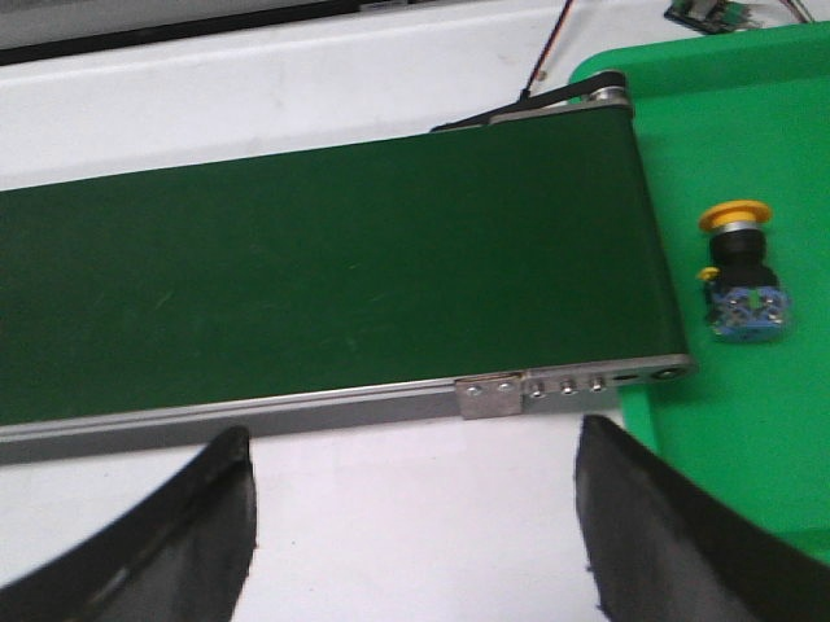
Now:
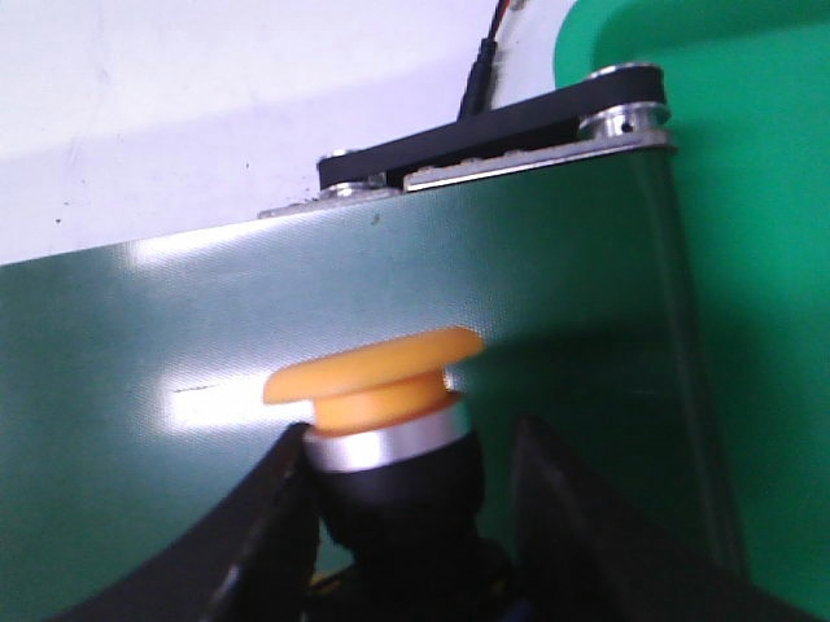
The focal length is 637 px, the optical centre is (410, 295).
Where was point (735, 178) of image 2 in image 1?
[669, 162]
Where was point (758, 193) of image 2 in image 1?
[682, 170]
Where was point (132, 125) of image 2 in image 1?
[296, 130]
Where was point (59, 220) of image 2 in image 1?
hidden
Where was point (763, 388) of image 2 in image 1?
[692, 270]
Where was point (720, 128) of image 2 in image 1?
[659, 138]
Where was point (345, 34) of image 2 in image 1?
[436, 88]
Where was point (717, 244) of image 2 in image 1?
[661, 195]
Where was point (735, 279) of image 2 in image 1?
[672, 213]
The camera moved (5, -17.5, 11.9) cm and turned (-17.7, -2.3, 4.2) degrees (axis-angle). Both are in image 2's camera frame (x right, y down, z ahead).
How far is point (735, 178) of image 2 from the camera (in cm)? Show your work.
Match in image 1: (669, 162)
Lens distortion: small
Corrected for the turn = (669, 162) rotated by (17.7, 2.3, -4.2) degrees = (716, -94)
Shift in y = -94 - 178 = -272 px
Pixels from centre = -94 - 295 = -389 px
Depth = (focal length × move down - pixels from centre × move ahead) / shift = (637 × (-17.5) - (-389) × 11.9) / (-272) = (-11147.5 - (-4629.1)) / (-272) = -6518.4 / (-272) = 24.0 cm
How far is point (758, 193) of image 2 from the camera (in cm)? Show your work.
Match in image 1: (682, 170)
Lens distortion: small
Corrected for the turn = (682, 170) rotated by (17.7, 2.3, -4.2) degrees = (731, -85)
Shift in y = -85 - 193 = -278 px
Pixels from centre = -85 - 295 = -380 px
Depth = (focal length × move down - pixels from centre × move ahead) / shift = (637 × (-17.5) - (-380) × 11.9) / (-278) = (-11147.5 - (-4522)) / (-278) = -6625.5 / (-278) = 23.8 cm
